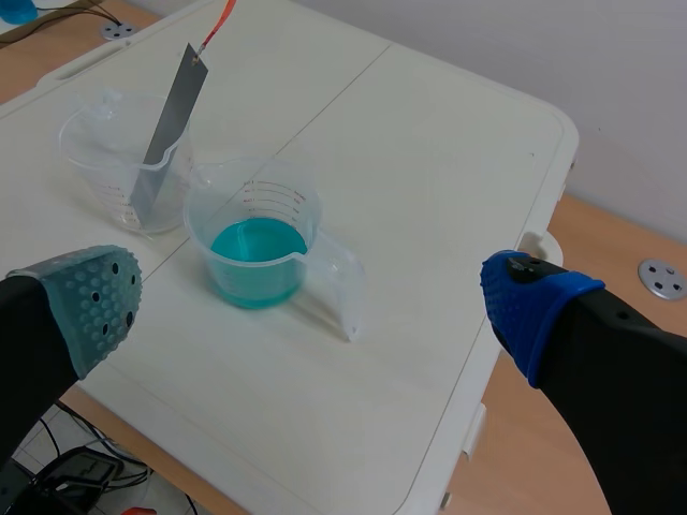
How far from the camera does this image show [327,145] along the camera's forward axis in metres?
0.46

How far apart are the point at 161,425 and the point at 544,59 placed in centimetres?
67.9

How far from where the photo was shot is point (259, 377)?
12.48 inches

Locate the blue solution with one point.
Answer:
(252,259)

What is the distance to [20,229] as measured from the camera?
36.0 centimetres

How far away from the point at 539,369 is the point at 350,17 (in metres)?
0.78

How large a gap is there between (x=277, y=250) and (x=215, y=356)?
9.8cm

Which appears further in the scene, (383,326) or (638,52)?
(638,52)

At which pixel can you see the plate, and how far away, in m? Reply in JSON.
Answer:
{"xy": [166, 129], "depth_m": 0.324}

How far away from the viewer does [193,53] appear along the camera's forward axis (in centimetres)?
30.2

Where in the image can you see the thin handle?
(220,21)

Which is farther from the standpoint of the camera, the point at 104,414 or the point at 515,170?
the point at 515,170

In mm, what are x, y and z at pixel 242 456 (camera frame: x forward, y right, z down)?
(286, -74, 138)

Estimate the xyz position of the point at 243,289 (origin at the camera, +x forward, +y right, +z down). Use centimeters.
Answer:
(31.5, -8.0, 2.6)

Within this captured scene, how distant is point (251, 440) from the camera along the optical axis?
0.29m

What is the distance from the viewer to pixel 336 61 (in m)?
0.55

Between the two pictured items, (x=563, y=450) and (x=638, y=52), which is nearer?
(x=563, y=450)

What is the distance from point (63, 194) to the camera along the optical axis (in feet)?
1.26

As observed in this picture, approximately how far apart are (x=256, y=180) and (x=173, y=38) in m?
0.33

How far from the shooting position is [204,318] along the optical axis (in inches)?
13.29
